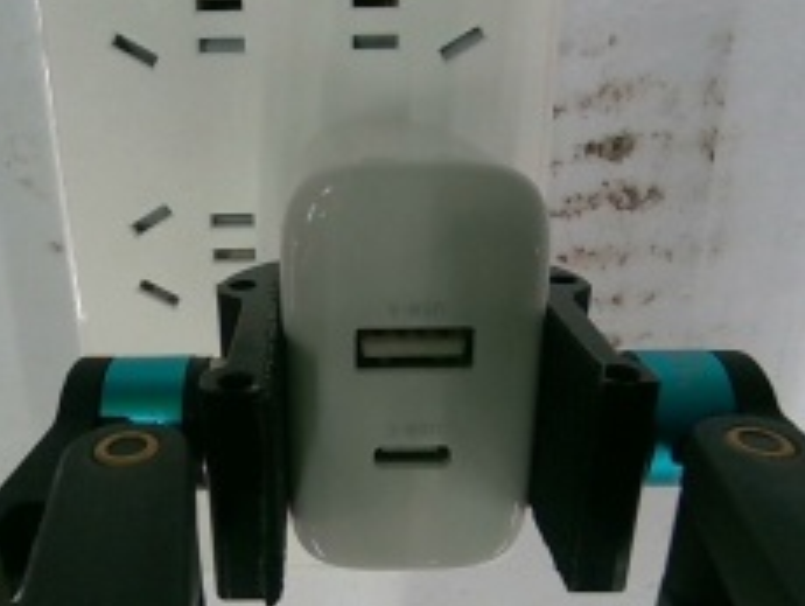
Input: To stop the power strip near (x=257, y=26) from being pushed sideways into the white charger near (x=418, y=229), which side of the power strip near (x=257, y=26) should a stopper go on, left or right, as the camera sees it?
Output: right
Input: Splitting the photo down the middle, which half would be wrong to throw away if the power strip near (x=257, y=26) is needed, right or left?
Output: left
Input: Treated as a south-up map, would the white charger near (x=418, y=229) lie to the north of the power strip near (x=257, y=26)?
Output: yes
